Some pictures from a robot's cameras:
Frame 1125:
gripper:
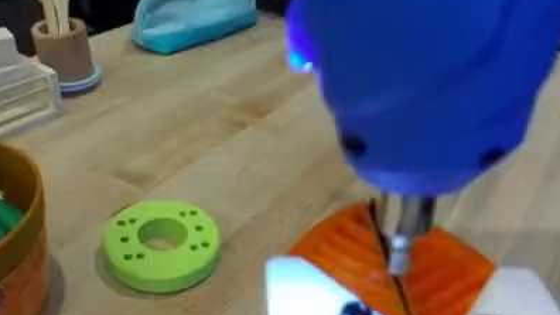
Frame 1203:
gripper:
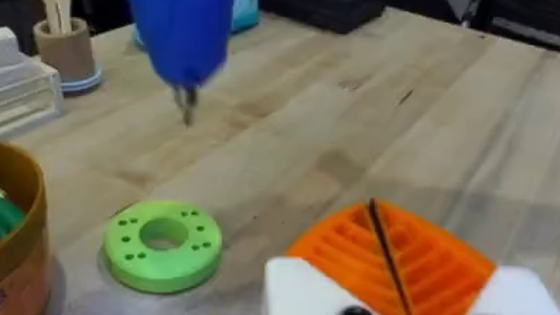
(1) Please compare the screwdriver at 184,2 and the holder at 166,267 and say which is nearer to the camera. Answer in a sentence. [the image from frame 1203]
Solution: Pretty sure it's the screwdriver.
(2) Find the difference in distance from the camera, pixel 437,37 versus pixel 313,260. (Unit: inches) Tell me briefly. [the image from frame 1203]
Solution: Looks like 30.5 inches.
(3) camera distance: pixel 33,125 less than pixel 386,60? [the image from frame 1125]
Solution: no
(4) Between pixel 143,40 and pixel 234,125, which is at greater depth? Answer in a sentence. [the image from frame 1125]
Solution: Pixel 143,40 is the more distant one.
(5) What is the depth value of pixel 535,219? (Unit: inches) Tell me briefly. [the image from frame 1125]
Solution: Depth: 19.2 inches.
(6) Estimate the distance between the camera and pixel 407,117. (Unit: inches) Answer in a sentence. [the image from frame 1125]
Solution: It's roughly 3.5 inches from the lens.
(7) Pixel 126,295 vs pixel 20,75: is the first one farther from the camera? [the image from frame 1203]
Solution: no
